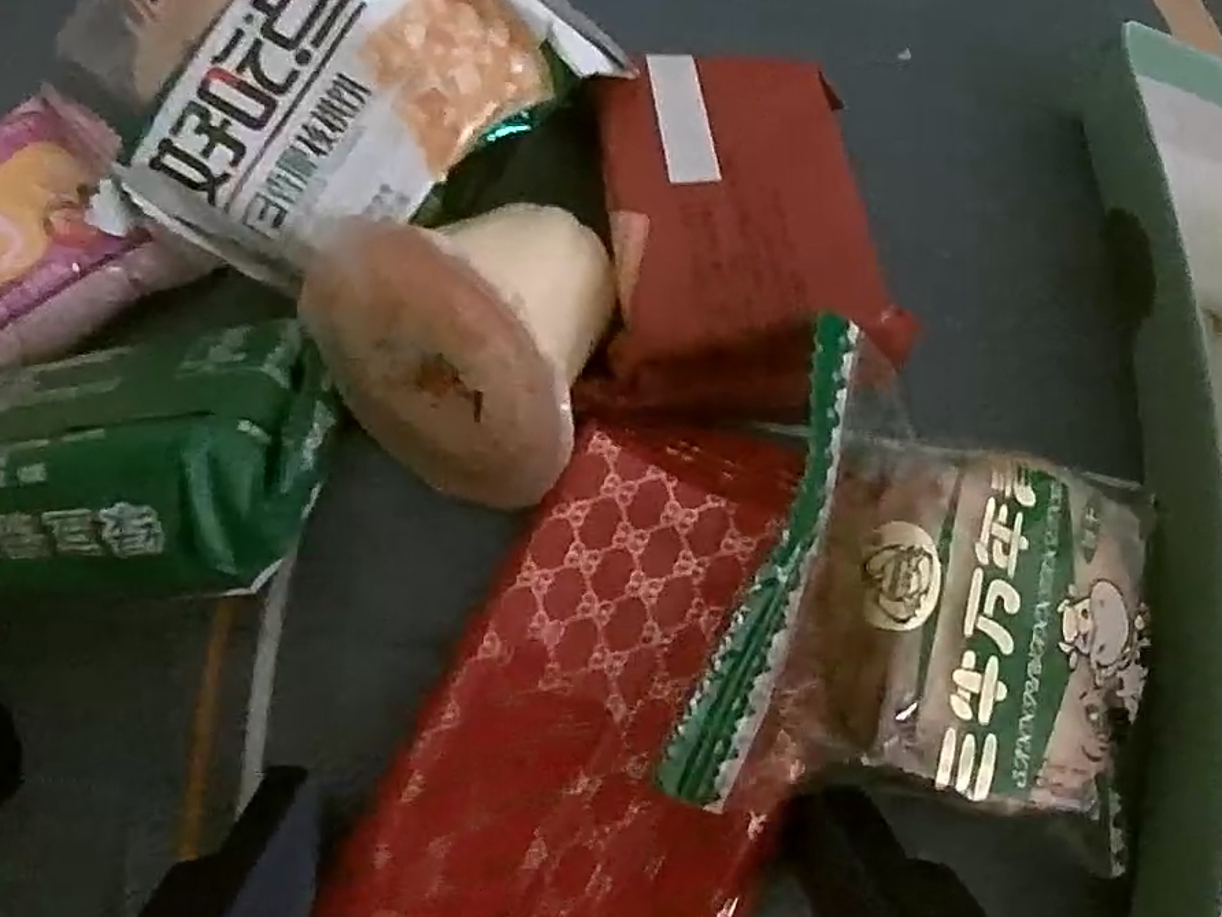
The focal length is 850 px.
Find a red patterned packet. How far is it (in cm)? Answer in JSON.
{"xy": [580, 792], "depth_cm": 9.2}
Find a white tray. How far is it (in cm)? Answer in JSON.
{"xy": [1182, 358], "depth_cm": 10.3}
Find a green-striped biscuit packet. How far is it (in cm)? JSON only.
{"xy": [991, 629], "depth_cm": 8.9}
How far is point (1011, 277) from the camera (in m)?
0.113
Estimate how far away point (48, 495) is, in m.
0.079
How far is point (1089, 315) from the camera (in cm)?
11.1
